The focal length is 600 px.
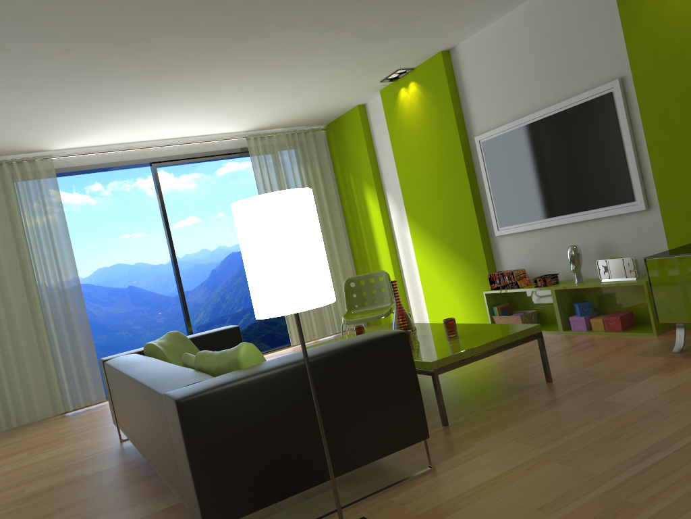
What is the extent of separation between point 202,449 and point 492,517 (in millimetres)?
1037

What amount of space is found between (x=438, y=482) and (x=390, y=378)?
0.46m

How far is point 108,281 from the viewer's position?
1218cm

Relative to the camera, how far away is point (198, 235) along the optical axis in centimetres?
1296

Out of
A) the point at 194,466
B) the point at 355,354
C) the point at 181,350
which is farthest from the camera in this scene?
the point at 181,350

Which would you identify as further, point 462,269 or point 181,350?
point 462,269

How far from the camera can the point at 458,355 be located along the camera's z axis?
321 cm

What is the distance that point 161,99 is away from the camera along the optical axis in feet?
17.1

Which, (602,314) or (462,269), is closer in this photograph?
(602,314)

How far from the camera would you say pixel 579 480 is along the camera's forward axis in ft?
7.23

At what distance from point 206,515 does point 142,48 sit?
315 cm

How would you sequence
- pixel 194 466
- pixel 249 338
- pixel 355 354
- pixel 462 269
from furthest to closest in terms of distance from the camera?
pixel 249 338, pixel 462 269, pixel 355 354, pixel 194 466

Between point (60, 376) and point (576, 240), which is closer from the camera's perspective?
point (576, 240)

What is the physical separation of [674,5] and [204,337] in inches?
151

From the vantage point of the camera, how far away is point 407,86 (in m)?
6.11

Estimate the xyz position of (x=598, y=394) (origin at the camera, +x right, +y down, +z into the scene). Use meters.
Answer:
(1.31, 0.70, 3.10)

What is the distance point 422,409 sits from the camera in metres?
2.57

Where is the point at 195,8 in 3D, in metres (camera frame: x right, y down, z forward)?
(-0.91, -1.52, 3.63)

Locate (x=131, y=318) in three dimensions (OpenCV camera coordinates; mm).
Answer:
(-4416, 1217, 12333)

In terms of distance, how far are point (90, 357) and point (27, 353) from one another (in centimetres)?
58

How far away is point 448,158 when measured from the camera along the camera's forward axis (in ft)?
19.0

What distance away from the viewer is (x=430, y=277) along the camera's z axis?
6413 mm

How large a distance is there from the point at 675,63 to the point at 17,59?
13.6 ft
